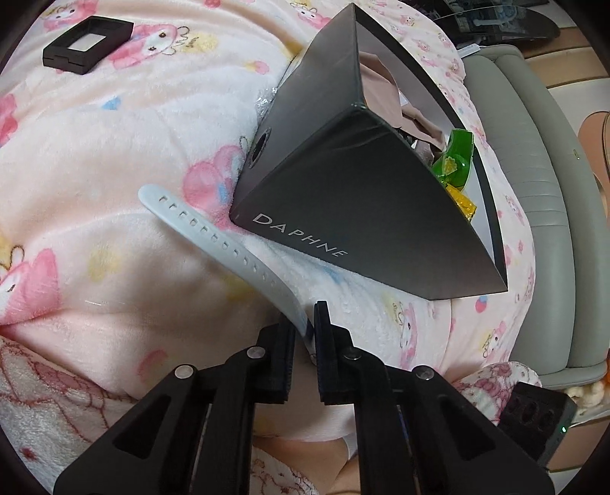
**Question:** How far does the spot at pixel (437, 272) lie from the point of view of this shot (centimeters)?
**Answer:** 16.2 cm.

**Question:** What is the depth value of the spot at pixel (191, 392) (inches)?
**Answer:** 2.3 in.

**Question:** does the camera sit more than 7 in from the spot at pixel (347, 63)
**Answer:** No.

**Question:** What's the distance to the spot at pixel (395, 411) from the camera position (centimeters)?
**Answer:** 5.1 cm.

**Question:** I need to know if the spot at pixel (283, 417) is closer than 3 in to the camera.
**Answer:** No.

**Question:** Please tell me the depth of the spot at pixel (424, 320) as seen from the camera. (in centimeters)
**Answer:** 25.5 cm.

